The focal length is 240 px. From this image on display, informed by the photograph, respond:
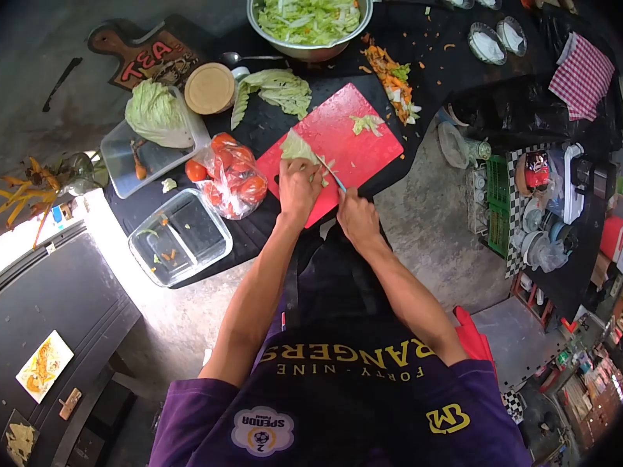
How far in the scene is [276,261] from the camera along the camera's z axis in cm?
37.2

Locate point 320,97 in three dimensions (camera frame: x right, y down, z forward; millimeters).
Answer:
(20, -272, 426)

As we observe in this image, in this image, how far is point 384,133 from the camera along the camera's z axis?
1.472 ft

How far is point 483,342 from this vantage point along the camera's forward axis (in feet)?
3.655

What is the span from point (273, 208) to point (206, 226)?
0.554 ft

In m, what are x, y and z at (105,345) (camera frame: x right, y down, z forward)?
(-1.258, 0.716, 0.941)

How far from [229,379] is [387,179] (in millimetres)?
467

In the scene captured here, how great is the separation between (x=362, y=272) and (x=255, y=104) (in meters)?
0.413

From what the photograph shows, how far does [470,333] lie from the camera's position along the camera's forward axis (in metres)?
1.185

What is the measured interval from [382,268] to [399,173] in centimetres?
22.0

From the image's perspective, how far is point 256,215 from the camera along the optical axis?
0.517 meters

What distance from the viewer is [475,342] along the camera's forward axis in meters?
1.112

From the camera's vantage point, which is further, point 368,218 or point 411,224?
point 411,224

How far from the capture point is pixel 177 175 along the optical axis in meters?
0.477

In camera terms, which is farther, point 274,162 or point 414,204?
point 414,204

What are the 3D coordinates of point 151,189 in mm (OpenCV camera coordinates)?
(-392, -105, 485)

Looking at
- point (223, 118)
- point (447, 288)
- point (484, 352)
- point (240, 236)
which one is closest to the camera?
point (223, 118)

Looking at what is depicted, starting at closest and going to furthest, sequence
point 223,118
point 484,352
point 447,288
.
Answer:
point 223,118 < point 484,352 < point 447,288

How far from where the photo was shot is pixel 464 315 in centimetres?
134.6

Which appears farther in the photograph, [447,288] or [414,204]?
[447,288]

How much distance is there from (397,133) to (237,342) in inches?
18.78

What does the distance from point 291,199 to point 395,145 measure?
24.8cm

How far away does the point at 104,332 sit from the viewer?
99.4cm
